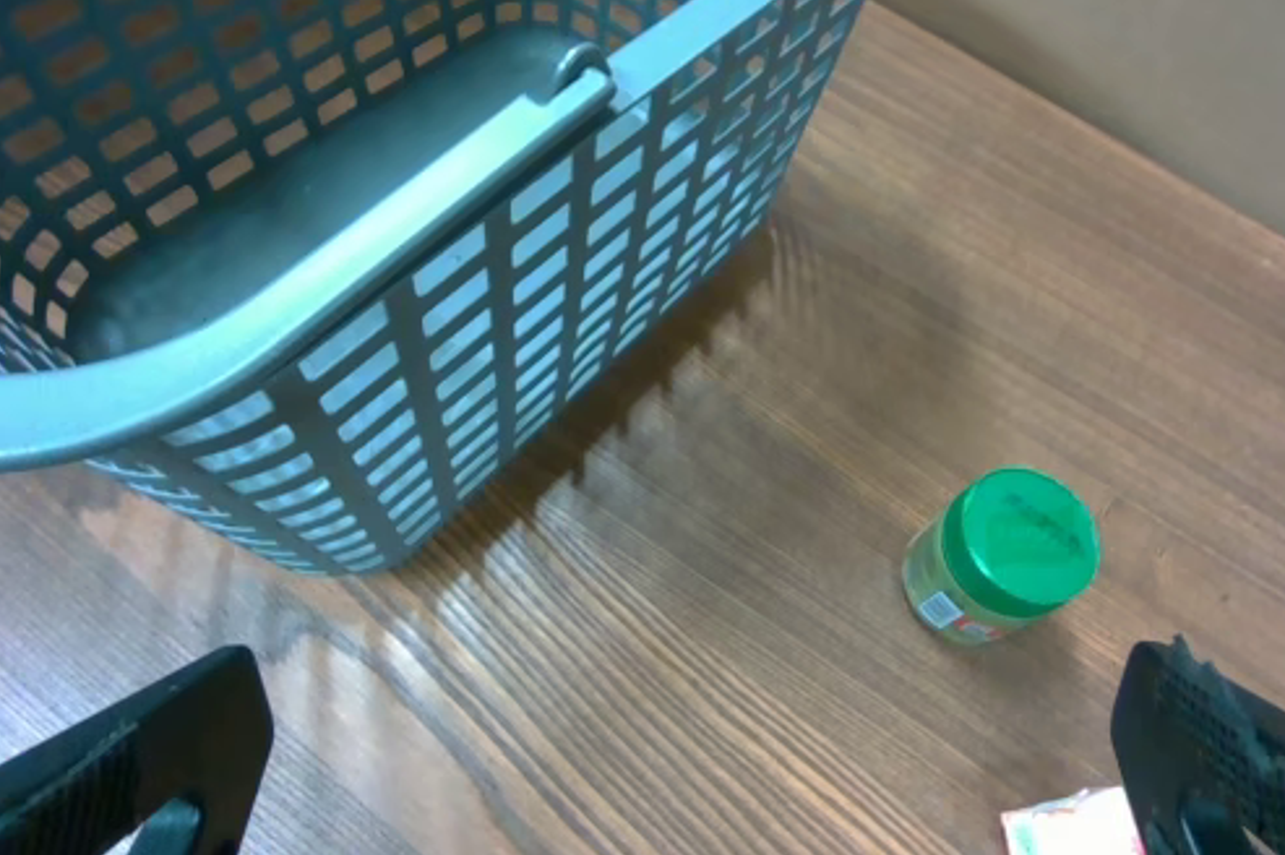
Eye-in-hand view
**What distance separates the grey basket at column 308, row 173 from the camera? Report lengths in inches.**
Approx. 20 in.

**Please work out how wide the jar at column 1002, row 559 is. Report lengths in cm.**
Approx. 6 cm.

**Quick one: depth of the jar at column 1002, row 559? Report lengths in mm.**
Approx. 374 mm.

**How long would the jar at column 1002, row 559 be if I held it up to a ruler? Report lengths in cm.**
Approx. 10 cm.

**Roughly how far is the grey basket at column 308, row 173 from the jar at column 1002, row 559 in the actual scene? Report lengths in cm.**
Approx. 44 cm.

